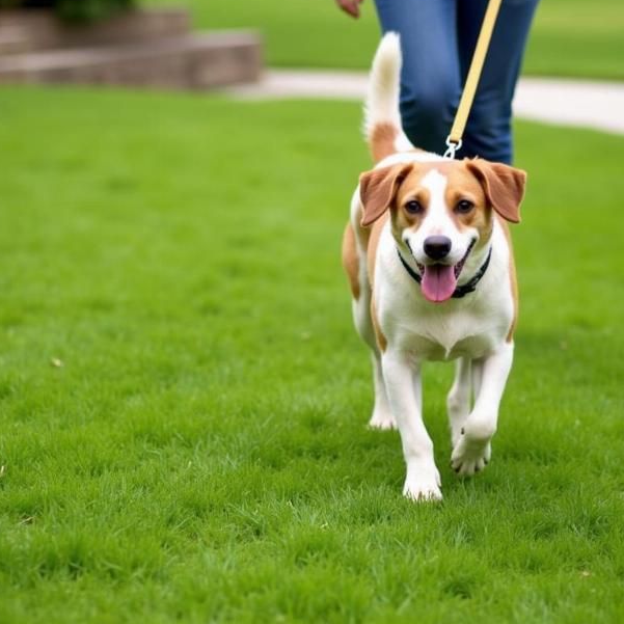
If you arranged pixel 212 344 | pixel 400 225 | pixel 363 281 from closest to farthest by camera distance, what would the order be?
pixel 400 225
pixel 363 281
pixel 212 344

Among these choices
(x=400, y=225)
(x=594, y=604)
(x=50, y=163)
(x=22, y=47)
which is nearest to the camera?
(x=594, y=604)

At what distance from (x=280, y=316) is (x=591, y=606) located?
3275 mm

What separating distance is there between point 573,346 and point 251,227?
126 inches

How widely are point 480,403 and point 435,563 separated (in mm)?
733

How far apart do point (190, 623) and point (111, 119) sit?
33.3ft

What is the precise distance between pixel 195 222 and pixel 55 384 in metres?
3.49

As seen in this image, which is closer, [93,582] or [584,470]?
[93,582]

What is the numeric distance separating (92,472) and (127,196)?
17.3ft

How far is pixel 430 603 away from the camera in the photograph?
3.09 metres

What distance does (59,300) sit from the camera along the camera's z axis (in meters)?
6.23

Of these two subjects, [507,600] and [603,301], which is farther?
[603,301]

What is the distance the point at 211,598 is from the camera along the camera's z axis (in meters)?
3.09

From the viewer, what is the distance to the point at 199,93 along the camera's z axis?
15667 millimetres

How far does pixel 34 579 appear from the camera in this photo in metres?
3.18

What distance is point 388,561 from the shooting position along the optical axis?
10.8 ft

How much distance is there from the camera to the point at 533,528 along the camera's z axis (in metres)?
3.64

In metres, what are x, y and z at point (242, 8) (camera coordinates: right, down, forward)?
(-1.63, -7.10, 25.98)

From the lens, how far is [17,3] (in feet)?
53.7

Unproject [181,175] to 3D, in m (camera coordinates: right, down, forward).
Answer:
(-1.17, -1.21, 9.85)

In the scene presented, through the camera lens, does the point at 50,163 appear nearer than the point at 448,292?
No

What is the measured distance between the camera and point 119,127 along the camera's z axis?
12009mm

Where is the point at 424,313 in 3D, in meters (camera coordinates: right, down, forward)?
(0.39, 0.00, 3.84)
